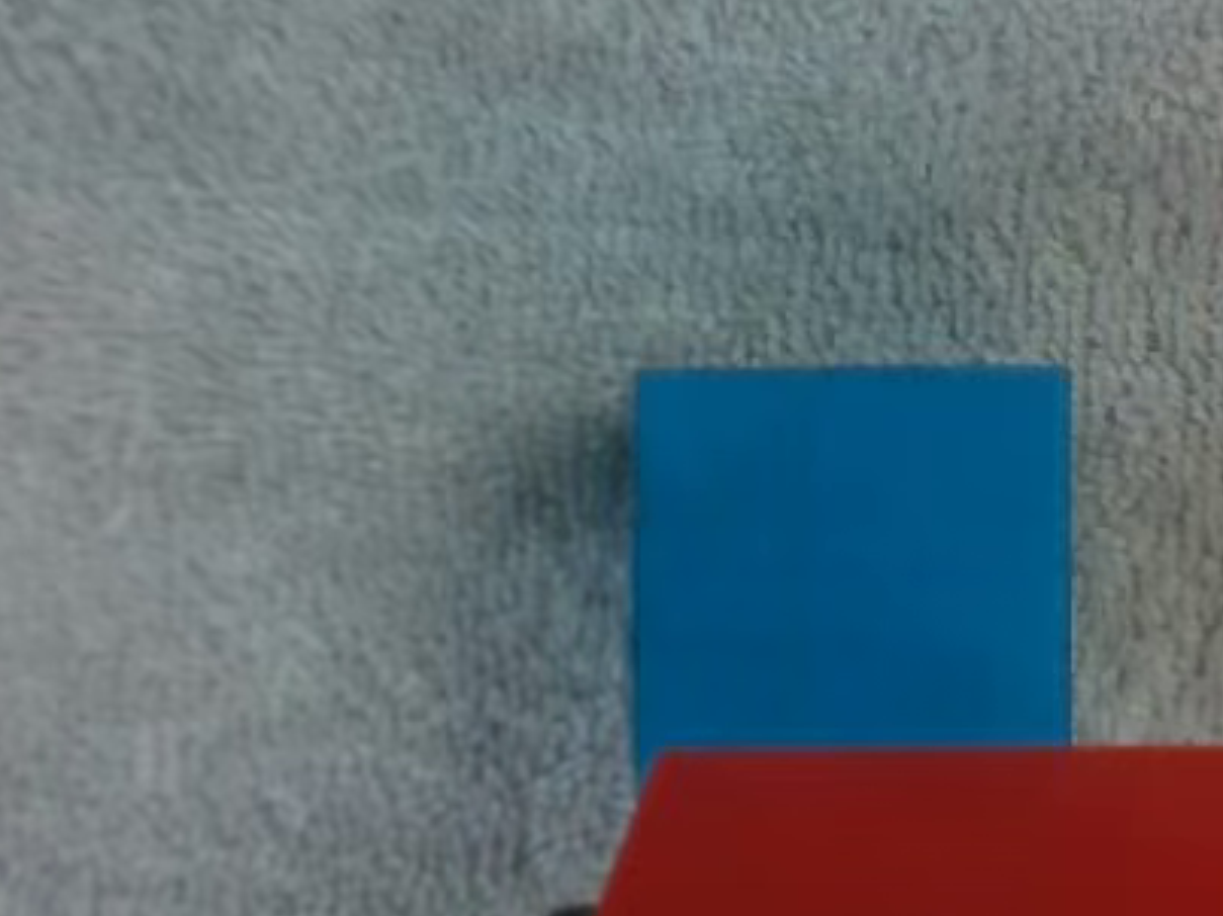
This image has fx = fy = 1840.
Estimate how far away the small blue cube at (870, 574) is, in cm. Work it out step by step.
True span ~ 4.0 cm
Opposite edges: (632, 574), (1069, 574)
Apparent span = 1069 - 632 = 437 px
Depth = focal length * true span / apparent span = 1840 * 4.0 / 437 = 16.8 cm
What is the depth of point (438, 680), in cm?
20.8
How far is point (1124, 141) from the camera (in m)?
0.209
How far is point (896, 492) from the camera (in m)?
0.170
